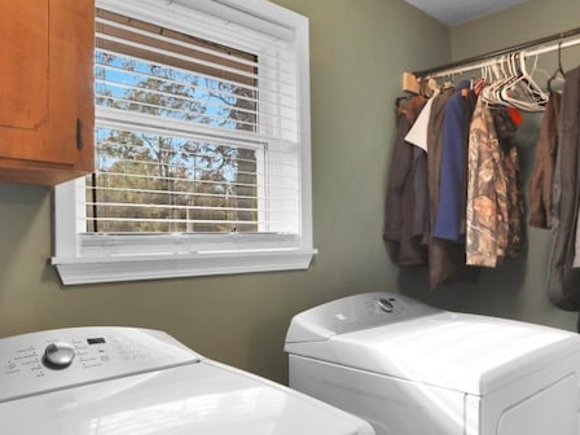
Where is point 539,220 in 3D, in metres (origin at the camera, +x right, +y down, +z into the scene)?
(1.02, 0.01, 2.05)

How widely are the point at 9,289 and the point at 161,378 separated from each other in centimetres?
51

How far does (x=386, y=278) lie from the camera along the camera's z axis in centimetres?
246

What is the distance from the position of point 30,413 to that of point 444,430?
100 centimetres

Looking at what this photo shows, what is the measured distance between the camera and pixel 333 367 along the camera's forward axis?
5.21 ft

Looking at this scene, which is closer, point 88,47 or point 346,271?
point 88,47

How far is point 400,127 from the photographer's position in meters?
2.44

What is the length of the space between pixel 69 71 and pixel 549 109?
1855 millimetres

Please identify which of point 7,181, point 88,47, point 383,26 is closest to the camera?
point 88,47

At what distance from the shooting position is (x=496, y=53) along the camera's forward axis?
2.19m

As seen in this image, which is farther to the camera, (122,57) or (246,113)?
(246,113)

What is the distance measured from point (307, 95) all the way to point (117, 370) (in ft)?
4.44

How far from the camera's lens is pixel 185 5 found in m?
1.77

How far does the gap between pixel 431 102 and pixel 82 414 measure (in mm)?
1927

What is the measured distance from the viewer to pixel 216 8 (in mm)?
1836

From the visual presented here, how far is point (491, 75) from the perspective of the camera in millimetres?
2624

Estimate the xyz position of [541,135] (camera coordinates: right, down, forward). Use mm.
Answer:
(1044, -342, 2069)

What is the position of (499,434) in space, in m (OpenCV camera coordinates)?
(0.55, 0.57, 1.33)

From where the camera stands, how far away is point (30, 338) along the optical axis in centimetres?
120

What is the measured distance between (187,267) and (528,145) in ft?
6.27

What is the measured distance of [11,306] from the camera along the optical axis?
52.1 inches

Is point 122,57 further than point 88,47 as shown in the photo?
Yes

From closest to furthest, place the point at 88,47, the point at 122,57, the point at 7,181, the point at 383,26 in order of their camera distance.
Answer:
the point at 88,47, the point at 7,181, the point at 122,57, the point at 383,26
